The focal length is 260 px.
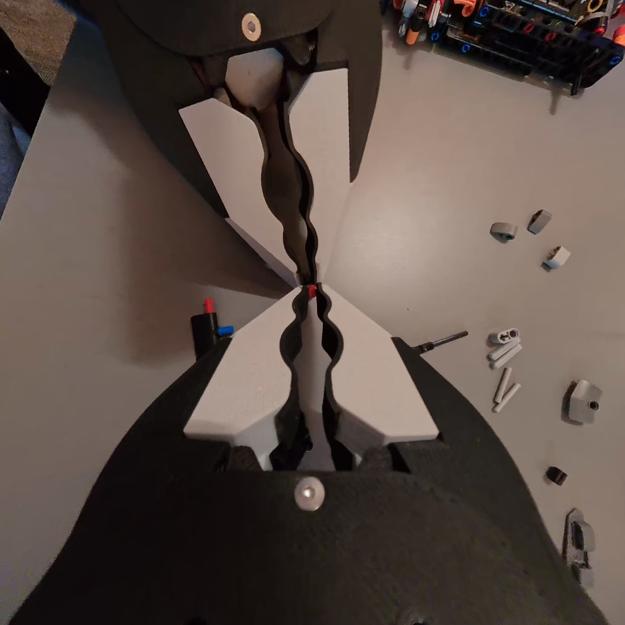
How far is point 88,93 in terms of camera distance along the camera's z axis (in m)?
0.173

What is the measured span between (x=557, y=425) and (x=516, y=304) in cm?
8.4

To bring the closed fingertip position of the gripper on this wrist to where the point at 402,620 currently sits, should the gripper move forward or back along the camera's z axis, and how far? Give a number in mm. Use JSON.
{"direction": "back", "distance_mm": 116}

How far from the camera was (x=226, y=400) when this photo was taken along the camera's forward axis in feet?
0.235

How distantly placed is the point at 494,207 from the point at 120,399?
0.910ft

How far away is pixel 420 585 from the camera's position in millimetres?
39

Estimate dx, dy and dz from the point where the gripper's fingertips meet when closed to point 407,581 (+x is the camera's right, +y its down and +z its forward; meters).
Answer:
(0.014, 0.056, -0.113)

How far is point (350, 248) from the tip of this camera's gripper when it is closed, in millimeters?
44

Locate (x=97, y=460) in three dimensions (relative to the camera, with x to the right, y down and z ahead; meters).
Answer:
(-0.125, 0.086, 0.153)

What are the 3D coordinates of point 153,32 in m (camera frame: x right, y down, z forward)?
(-0.048, -0.084, 0.079)

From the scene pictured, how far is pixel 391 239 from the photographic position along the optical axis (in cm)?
17.9

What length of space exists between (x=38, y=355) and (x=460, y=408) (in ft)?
0.720

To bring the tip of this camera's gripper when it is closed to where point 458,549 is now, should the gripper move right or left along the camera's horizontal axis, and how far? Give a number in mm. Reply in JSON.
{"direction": "right", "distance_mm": 23}

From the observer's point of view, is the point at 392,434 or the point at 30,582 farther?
the point at 30,582

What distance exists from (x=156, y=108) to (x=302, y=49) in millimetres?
55

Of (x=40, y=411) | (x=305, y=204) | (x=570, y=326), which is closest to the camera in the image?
(x=305, y=204)

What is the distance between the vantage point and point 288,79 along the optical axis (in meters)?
0.107

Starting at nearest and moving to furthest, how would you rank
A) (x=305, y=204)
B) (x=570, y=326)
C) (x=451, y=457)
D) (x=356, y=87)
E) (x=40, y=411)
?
1. (x=451, y=457)
2. (x=356, y=87)
3. (x=305, y=204)
4. (x=40, y=411)
5. (x=570, y=326)

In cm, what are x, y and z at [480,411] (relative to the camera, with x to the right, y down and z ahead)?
(11.0, 6.5, 17.1)

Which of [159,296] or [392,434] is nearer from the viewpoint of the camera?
[392,434]

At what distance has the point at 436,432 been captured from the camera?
64 mm

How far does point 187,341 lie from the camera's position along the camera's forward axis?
0.163m

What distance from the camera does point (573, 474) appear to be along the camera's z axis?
0.562ft

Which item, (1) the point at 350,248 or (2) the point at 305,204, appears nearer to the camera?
(2) the point at 305,204

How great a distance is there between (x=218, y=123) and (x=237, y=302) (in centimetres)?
9.5

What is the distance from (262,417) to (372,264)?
13.5 centimetres

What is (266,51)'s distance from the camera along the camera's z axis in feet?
0.334
